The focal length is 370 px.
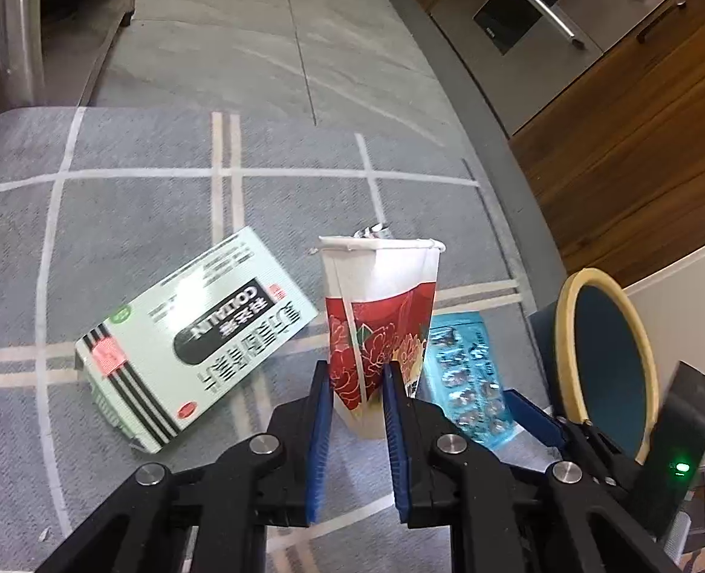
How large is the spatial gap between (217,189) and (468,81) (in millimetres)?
886

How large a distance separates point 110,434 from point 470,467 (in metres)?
0.180

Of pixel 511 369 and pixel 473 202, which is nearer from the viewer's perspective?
pixel 511 369

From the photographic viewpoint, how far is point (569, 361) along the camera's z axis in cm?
29.0

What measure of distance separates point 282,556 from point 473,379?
163mm

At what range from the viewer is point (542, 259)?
71.7cm

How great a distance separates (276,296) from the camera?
0.215 m

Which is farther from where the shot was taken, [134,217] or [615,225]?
[615,225]

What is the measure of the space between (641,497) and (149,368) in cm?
23.4

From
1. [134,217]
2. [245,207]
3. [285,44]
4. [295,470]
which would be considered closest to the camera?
[295,470]

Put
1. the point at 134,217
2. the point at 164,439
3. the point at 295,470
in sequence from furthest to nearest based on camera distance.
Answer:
the point at 134,217, the point at 164,439, the point at 295,470

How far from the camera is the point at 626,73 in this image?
477mm

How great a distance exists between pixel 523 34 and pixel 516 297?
75.0cm

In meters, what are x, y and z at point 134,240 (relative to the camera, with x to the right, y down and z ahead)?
(-0.135, -0.028, 0.202)

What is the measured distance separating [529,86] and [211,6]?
0.794 metres

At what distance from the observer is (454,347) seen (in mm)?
234

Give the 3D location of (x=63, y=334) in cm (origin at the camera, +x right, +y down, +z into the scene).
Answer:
(-16.2, 2.7, 16.1)

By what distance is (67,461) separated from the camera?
13.6cm

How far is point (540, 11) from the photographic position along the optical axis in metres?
0.577

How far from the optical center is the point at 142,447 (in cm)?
14.9

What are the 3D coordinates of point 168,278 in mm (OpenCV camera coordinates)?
(-101, -5, 188)

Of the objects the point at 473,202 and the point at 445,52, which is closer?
the point at 473,202

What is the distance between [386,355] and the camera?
120mm
